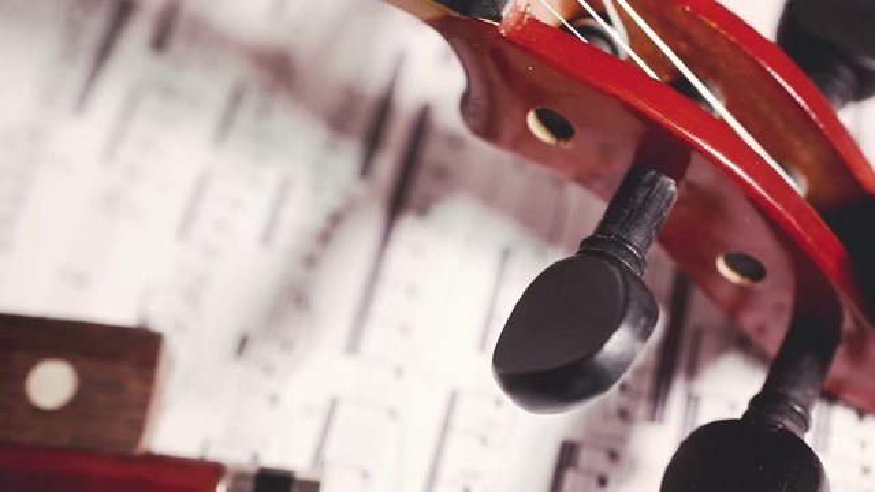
Q1. Depth reading at the black tuning peg at pixel x=588, y=306, in centimetres? Round it.
A1. 23 centimeters

Q2. Report the point-to-point distance between the black tuning peg at pixel x=588, y=306 and the point at x=306, y=82. Use centimetres. Round it.
A2. 11 centimeters

Q3. Which is closest to the camera between the point at x=306, y=82 and the point at x=863, y=26?
A3. the point at x=863, y=26

Q4. depth from camera for the point at x=591, y=148
Use centimetres. Round it.
A4. 27 centimeters

